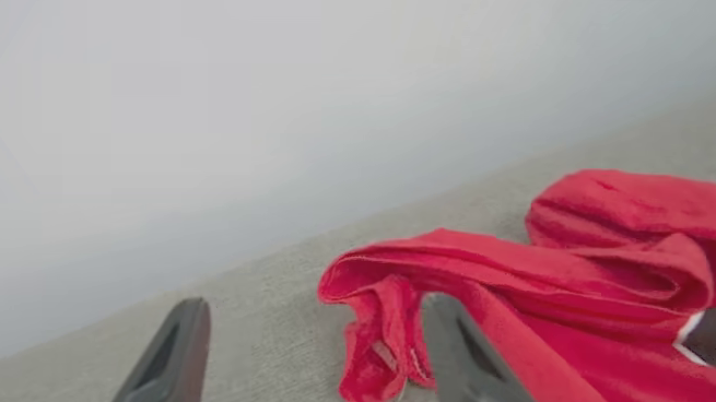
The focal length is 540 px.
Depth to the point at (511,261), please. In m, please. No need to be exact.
0.24 metres
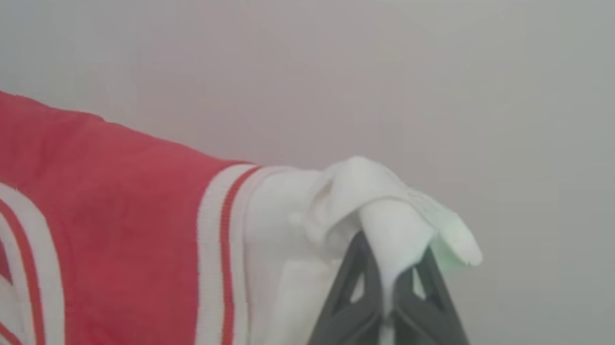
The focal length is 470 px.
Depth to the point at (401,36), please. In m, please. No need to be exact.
0.27 metres
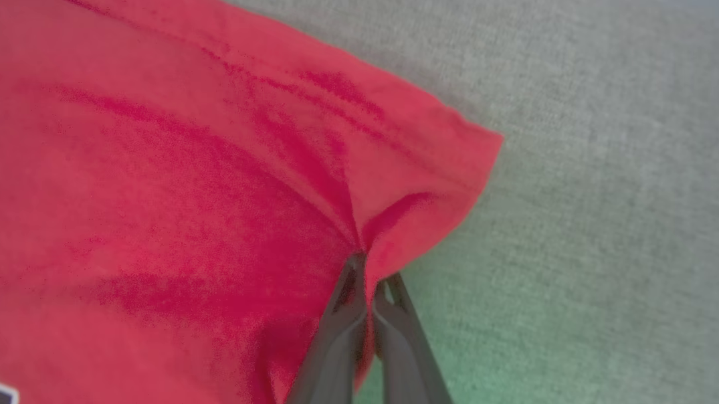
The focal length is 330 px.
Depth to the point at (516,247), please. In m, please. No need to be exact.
0.11 metres
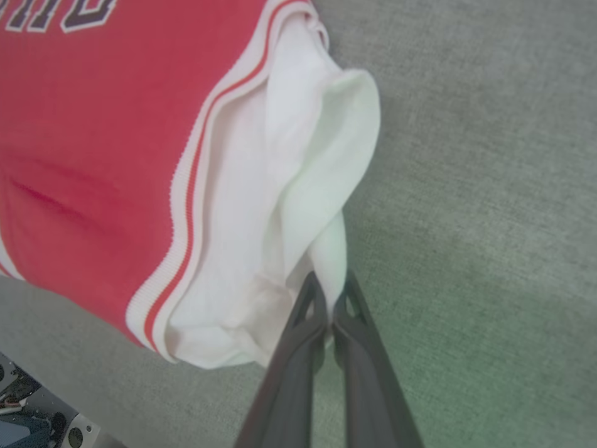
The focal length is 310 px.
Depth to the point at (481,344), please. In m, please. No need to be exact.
0.11 metres
